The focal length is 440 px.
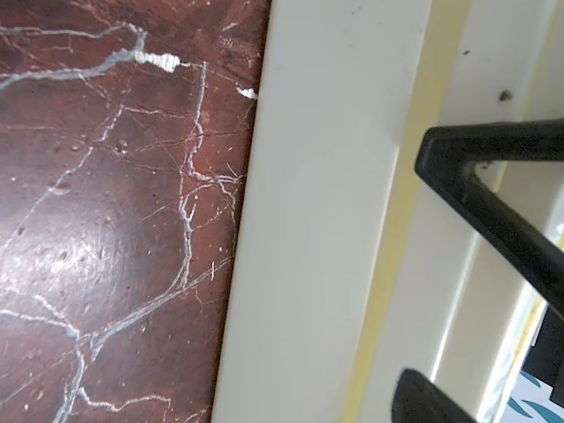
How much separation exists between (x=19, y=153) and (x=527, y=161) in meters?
0.140

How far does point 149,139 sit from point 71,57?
43mm

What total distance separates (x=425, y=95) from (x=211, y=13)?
7.9 centimetres

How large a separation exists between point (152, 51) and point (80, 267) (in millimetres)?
76

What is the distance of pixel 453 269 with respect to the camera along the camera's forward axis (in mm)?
164

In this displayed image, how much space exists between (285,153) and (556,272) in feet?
0.303

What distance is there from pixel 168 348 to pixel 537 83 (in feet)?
0.543

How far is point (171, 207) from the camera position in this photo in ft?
0.575

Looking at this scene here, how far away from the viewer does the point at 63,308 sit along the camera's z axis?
0.148 m

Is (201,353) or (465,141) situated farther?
(201,353)

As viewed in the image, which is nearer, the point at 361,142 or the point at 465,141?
the point at 465,141

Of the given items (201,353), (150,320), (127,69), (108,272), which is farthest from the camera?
(201,353)

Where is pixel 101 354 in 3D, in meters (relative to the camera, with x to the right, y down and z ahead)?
(-0.072, 0.053, 0.170)

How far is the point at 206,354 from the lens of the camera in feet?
0.749

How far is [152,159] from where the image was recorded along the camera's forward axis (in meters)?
0.158

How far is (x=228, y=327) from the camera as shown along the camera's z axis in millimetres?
225

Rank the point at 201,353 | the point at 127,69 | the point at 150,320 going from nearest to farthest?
the point at 127,69 → the point at 150,320 → the point at 201,353

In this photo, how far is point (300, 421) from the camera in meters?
0.208

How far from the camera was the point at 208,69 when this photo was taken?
167mm

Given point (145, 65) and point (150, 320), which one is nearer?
point (145, 65)

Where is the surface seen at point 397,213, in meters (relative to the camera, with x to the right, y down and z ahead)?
(0.037, -0.001, 0.168)

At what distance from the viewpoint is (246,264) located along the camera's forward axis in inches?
8.25

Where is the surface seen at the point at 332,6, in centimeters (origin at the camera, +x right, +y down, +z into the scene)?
(1.8, -7.0, 16.1)
